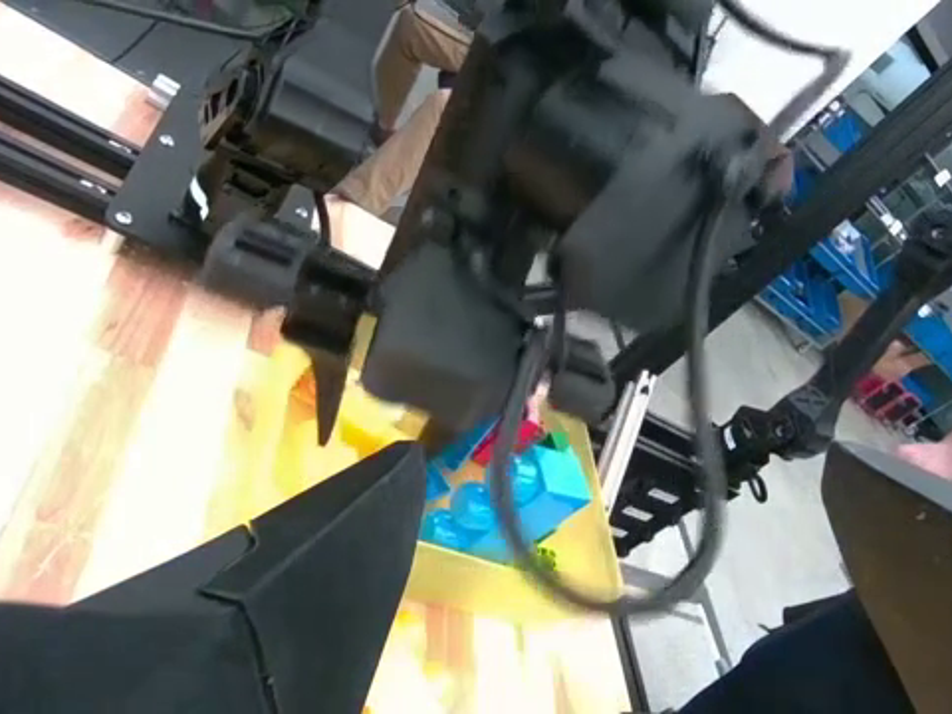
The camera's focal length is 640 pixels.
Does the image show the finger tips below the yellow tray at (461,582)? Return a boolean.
False.
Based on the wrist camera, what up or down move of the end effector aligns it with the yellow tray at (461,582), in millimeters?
Should be 207 mm down.
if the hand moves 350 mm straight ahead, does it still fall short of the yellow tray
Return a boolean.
False
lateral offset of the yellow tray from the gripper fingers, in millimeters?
Something like 80 mm to the left.
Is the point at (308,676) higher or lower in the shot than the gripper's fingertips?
The point at (308,676) is lower in the shot.
